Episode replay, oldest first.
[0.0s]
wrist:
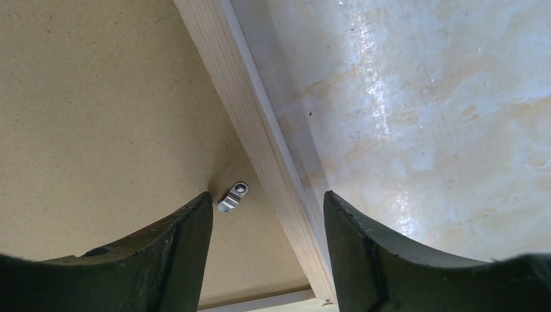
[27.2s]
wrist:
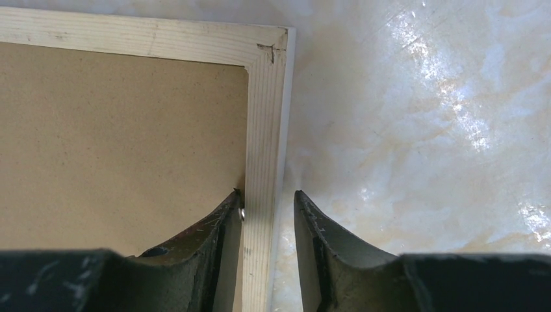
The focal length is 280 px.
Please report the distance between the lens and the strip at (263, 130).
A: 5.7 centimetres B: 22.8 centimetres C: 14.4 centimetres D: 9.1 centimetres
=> C
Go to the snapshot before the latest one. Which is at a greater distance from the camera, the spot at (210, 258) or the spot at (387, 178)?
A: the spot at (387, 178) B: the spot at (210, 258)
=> B
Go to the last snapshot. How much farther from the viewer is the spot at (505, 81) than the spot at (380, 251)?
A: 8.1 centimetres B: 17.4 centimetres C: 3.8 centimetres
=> C
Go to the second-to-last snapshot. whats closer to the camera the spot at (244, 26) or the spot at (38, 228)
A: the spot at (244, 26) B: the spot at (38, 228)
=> A
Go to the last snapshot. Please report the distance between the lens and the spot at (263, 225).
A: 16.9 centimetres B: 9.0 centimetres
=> A
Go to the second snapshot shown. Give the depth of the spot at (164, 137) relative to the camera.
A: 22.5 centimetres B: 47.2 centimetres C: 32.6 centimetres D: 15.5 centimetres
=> D
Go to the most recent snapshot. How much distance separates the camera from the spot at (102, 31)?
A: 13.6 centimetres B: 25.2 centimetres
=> A
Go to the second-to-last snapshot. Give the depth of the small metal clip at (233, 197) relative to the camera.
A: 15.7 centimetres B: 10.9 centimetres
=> A
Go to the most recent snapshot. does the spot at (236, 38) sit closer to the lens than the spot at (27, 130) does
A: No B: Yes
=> B
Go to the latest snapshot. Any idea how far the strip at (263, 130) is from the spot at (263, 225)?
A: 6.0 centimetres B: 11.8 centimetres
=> A
